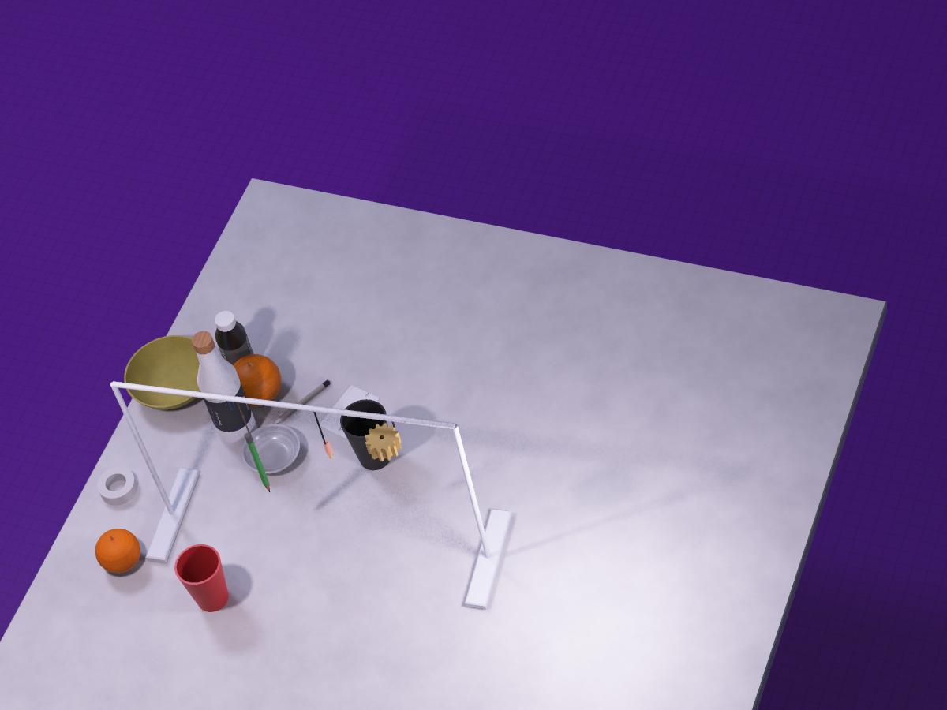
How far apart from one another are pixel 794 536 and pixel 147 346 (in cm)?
104.7

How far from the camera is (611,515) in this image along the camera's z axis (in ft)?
10.531

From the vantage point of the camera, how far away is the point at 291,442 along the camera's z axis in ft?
11.015

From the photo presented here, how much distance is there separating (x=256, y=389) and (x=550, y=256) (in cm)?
51.5

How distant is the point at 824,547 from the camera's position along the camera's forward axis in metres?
4.006

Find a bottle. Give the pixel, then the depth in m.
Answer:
[231,338], 3.383 m

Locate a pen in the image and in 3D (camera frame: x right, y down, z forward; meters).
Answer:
(304,401), at (-0.258, 0.070, 3.404)

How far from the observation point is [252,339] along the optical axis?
350.0cm

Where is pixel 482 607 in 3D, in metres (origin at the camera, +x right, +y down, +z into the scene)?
(0.013, 0.354, 3.141)

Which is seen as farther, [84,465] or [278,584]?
[84,465]

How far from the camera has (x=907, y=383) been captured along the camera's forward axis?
4.193 m

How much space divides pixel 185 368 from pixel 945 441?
1.463m

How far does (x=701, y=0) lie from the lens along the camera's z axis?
4877 mm

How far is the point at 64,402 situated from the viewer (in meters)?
4.454

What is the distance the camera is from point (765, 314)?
3388 mm

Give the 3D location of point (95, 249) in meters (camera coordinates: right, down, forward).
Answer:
(-0.792, -0.221, 4.689)

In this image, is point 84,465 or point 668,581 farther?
point 84,465

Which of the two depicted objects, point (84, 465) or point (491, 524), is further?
point (84, 465)

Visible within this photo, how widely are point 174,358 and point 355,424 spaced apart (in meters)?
0.360
